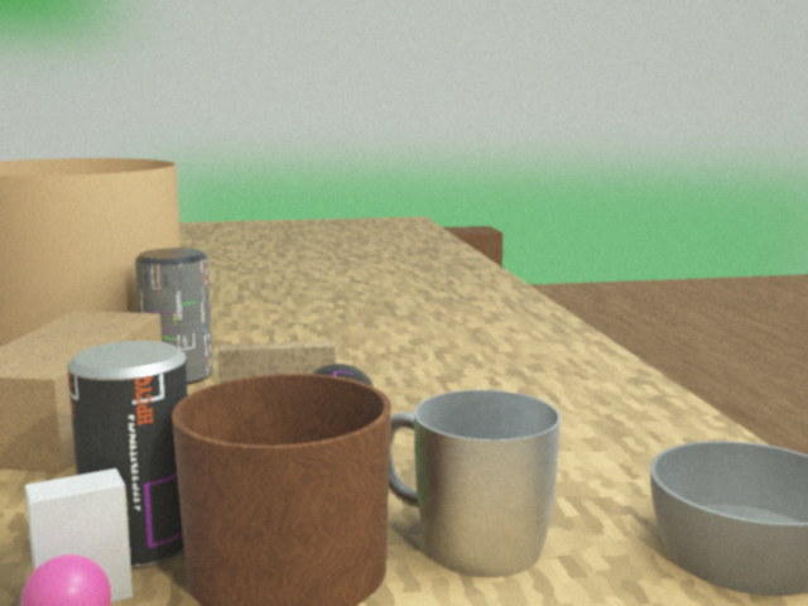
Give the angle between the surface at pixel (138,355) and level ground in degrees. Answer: 0
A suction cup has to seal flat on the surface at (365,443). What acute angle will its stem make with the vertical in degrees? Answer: 88
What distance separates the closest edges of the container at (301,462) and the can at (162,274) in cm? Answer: 29.6
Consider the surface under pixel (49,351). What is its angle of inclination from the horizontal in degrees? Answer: 0
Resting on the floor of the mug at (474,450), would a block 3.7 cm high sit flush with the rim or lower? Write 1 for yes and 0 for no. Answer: 1
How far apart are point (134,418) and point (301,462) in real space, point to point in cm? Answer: 11.2
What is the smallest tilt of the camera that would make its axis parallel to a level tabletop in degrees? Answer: 13
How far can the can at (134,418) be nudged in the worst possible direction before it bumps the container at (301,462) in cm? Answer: 0.4
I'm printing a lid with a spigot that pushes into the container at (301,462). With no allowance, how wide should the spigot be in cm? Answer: 11.3
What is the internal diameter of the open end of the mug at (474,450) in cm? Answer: 8.3
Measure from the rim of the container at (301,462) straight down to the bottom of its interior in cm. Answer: 9.2
